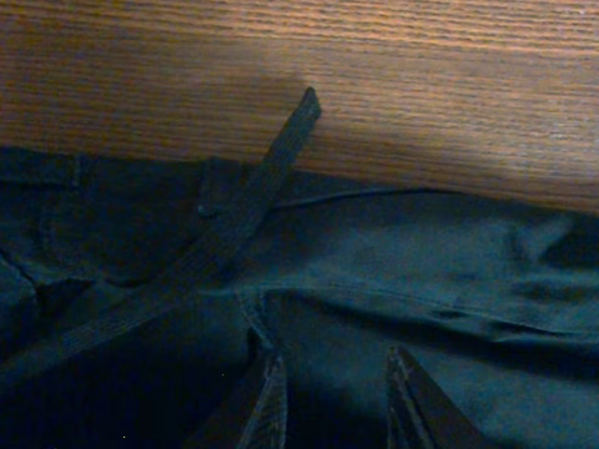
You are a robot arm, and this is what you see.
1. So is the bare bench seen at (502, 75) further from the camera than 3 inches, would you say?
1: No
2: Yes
2
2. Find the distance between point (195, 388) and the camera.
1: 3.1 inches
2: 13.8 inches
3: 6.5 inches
3
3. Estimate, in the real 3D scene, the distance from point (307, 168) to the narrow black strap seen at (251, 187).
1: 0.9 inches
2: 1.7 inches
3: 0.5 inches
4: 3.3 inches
2
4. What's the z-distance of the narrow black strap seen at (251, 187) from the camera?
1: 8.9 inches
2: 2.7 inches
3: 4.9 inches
3
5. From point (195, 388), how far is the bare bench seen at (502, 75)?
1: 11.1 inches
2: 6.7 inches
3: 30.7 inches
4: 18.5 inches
2
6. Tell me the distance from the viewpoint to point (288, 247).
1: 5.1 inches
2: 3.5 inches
1
